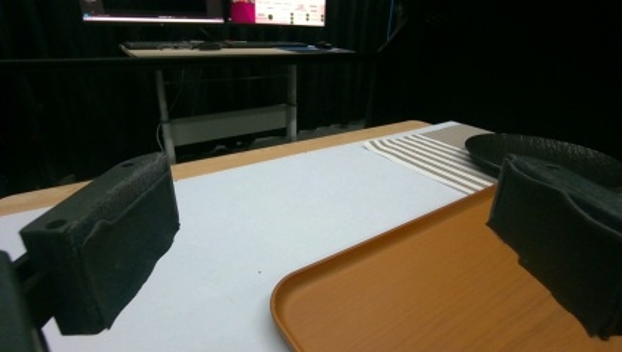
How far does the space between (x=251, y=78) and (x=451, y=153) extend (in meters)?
1.559

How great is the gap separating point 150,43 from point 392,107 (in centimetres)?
109.0

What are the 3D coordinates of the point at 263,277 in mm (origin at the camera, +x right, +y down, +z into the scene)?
(-39, 82, 258)

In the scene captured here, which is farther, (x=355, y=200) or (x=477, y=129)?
(x=477, y=129)

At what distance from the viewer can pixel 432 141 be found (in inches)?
23.29

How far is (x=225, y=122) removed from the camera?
5.705 ft

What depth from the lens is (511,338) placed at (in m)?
0.211

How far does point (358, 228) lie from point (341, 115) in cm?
219.7

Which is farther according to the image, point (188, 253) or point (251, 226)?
point (251, 226)

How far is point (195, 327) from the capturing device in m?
0.213

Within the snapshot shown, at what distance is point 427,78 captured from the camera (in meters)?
1.166

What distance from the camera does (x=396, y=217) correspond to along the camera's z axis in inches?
13.71

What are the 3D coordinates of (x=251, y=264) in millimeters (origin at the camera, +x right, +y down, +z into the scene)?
(-51, 75, 271)

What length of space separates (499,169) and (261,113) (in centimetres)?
150.5

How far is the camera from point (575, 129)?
76.7 centimetres

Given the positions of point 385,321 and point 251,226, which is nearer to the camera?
point 385,321

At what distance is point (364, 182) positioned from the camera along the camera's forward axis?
426 mm

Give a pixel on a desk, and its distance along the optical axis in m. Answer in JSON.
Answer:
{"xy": [228, 52], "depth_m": 1.181}
